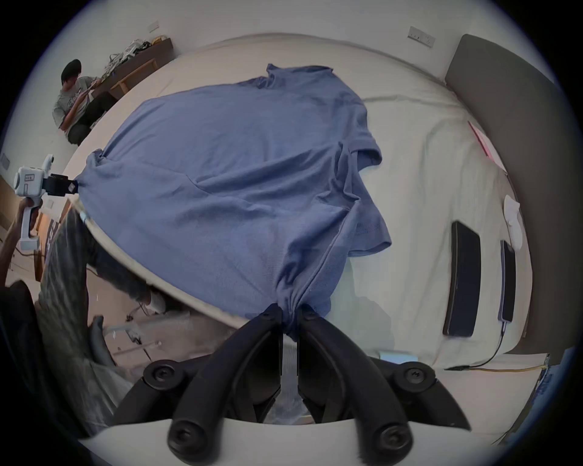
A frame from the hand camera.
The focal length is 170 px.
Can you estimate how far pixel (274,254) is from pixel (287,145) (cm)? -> 15.1 cm.
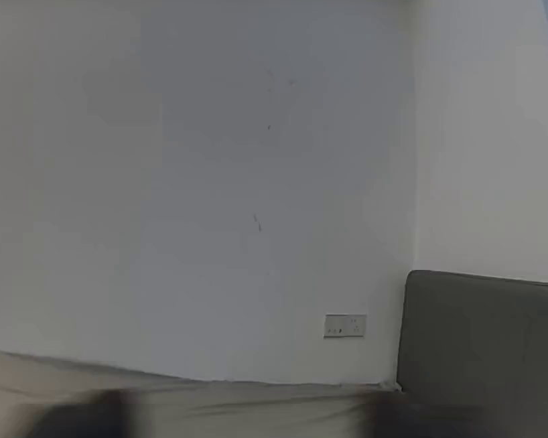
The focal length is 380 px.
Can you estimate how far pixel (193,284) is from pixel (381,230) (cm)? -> 79.8 cm.
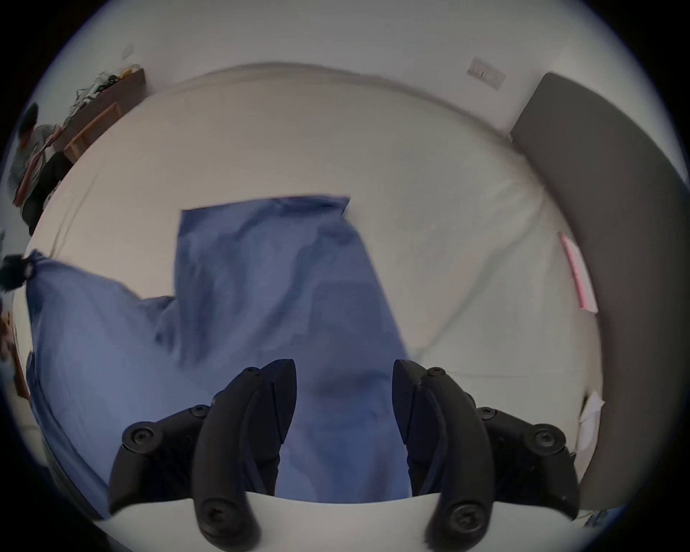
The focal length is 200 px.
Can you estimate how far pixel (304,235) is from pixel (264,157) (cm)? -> 15.2 cm.
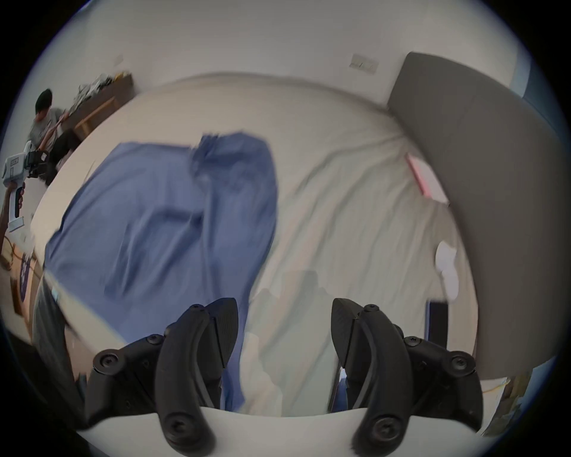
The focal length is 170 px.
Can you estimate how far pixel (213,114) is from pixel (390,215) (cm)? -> 63.7 cm.
